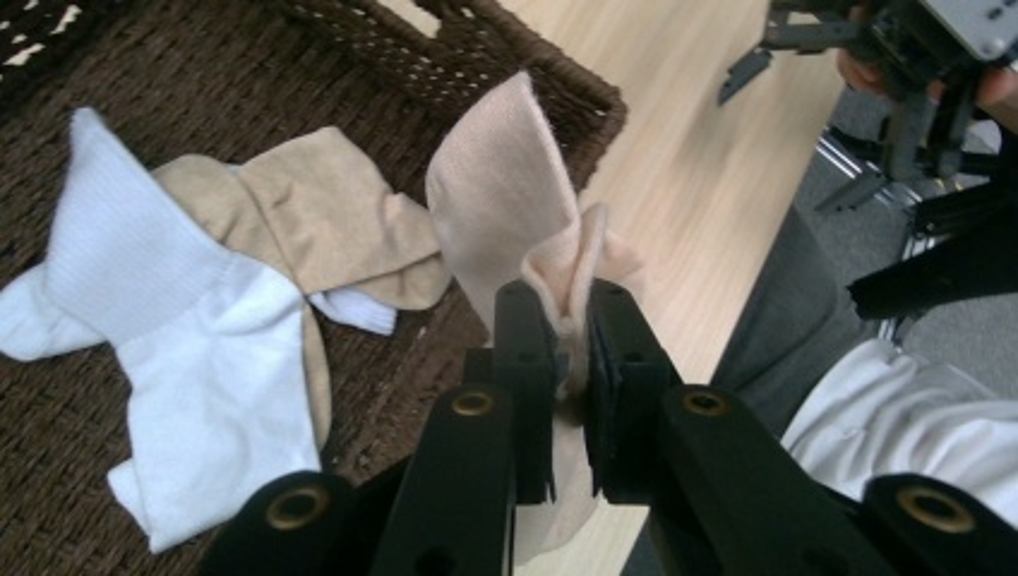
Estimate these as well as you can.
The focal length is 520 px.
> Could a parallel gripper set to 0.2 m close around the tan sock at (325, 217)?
Yep.
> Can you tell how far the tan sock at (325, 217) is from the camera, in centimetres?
The tan sock at (325, 217) sits 27.7 cm from the camera.
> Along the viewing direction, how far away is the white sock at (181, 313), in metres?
The range from the camera to the white sock at (181, 313) is 0.252 m.
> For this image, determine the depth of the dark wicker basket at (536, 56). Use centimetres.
The distance from the camera to the dark wicker basket at (536, 56) is 22.1 cm.
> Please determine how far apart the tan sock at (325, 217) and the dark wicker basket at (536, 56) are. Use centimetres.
Straight-line distance, the tan sock at (325, 217) to the dark wicker basket at (536, 56): 13.7 cm.
